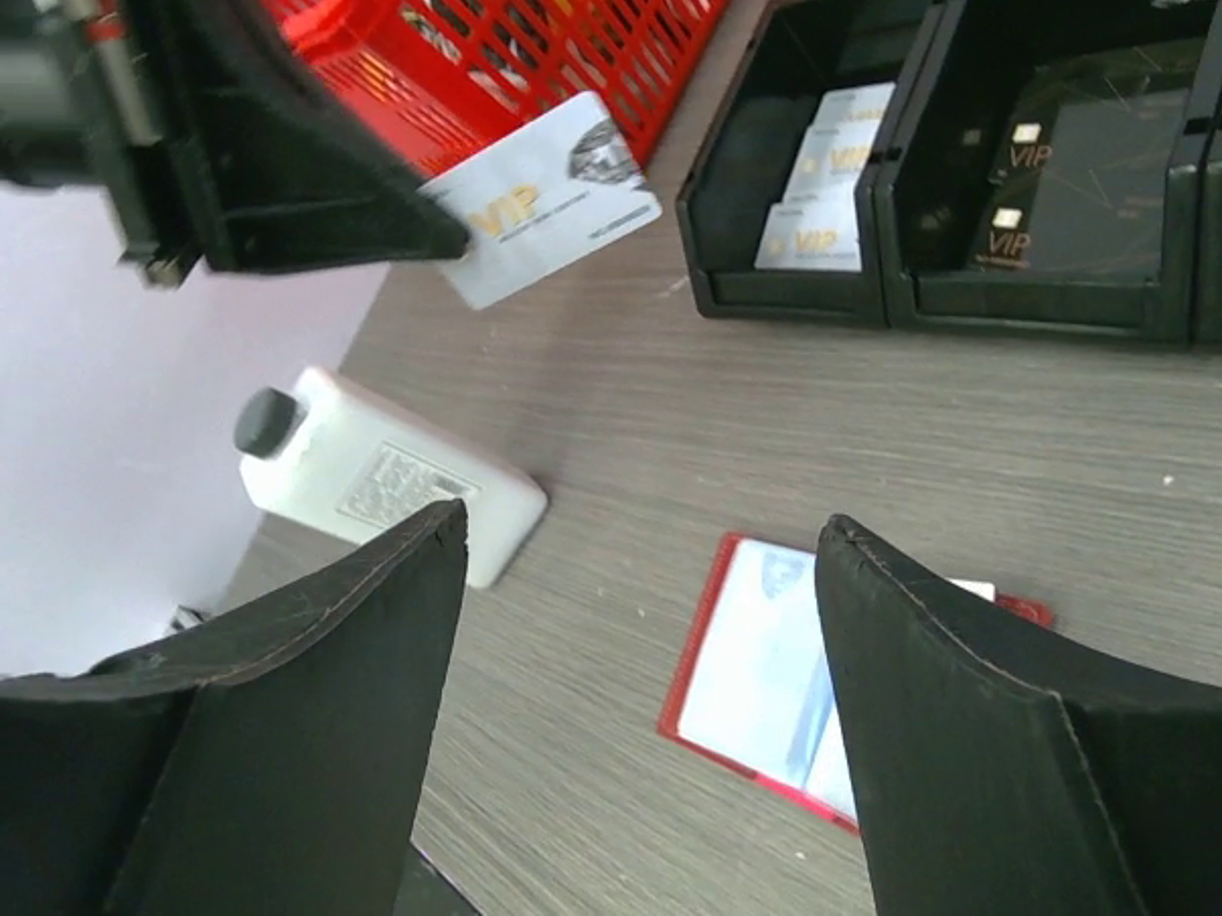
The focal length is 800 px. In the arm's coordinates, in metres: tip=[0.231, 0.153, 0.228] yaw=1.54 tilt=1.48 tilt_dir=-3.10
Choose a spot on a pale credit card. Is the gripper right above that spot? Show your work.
Pale credit card: pixel (556, 191)
Going straight down, the gripper lands at: (1003, 728)
Error right in the picture ≈ -0.059 m
Error up in the picture ≈ 0.159 m
Picture right, in the arm's axes = (cos(yaw), sin(yaw)) = (cos(1.54), sin(1.54)) = (0.031, 1.000)
Picture up, in the arm's axes = (-sin(yaw), cos(yaw)) = (-1.000, 0.031)
Move = error right * picture right + error up * picture up = -0.059 * (0.031, 1.000) + 0.159 * (-1.000, 0.031) = (-0.161, -0.054) m
Target = tip + move = (0.231, 0.153) + (-0.161, -0.054) = (0.070, 0.099) m
Distance to move = sqrt((-0.161)^2 + (-0.054)^2) = 0.170 m
Lined up (within 0.02 m)? 0.170 >= 0.02, so no
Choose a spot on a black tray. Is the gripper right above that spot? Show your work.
Black tray: pixel (1046, 19)
Going straight down, the gripper lands at: (1003, 728)
Error right in the picture ≈ 0.106 m
Error up in the picture ≈ 0.296 m
Picture right, in the arm's axes = (cos(yaw), sin(yaw)) = (cos(1.54), sin(1.54)) = (0.031, 1.000)
Picture up, in the arm's axes = (-sin(yaw), cos(yaw)) = (-1.000, 0.031)
Move = error right * picture right + error up * picture up = 0.106 * (0.031, 1.000) + 0.296 * (-1.000, 0.031) = (-0.293, 0.115) m
Target = tip + move = (0.231, 0.153) + (-0.293, 0.115) = (-0.062, 0.268) m
Distance to move = sqrt((-0.293)^2 + 0.115^2) = 0.315 m
Lined up (within 0.02 m)? 0.315 >= 0.02, so no
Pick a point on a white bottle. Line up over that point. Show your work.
White bottle: pixel (339, 461)
Going straight down, the gripper lands at: (1003, 728)
Error right in the picture ≈ -0.258 m
Error up in the picture ≈ 0.143 m
Picture right, in the arm's axes = (cos(yaw), sin(yaw)) = (cos(1.54), sin(1.54)) = (0.031, 1.000)
Picture up, in the arm's axes = (-sin(yaw), cos(yaw)) = (-1.000, 0.031)
Move = error right * picture right + error up * picture up = -0.258 * (0.031, 1.000) + 0.143 * (-1.000, 0.031) = (-0.151, -0.254) m
Target = tip + move = (0.231, 0.153) + (-0.151, -0.254) = (0.080, -0.101) m
Distance to move = sqrt((-0.151)^2 + (-0.254)^2) = 0.295 m
Lined up before moving (within 0.02 m)? 0.295 >= 0.02, so no
